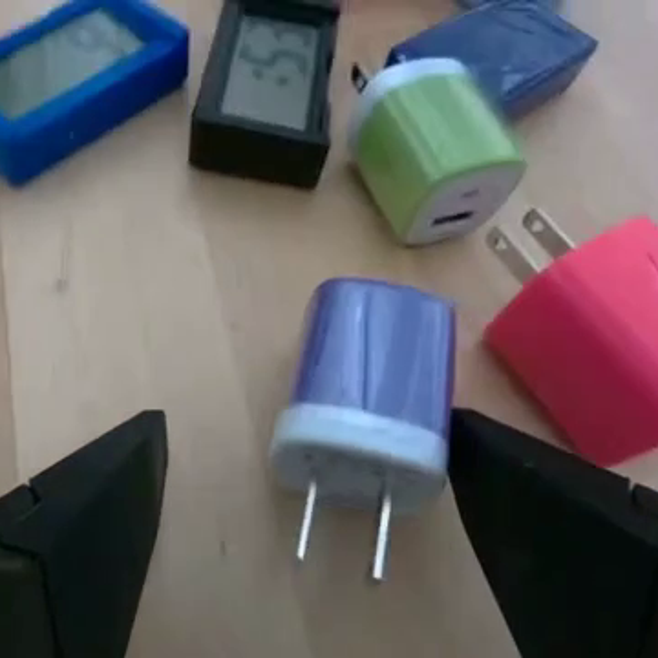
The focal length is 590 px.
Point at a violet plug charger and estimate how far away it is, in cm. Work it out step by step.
Location: (364, 373)
Endpoints: (289, 405), (448, 448)
Size in pixels = sqrt((448 - 289)^2 + (448 - 405)^2) = 165 px
True size: about 2.7 cm
Distance = focal length * true size / size in pixels = 590 * 2.7 / 165 = 9.7 cm
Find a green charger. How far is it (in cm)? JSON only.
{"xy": [437, 148], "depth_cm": 13.1}
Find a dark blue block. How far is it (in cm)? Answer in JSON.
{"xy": [492, 37], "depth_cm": 17.1}
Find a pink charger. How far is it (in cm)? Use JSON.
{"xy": [627, 339], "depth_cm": 10.7}
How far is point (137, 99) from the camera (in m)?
0.157
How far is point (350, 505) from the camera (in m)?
0.112
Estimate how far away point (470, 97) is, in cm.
13.7
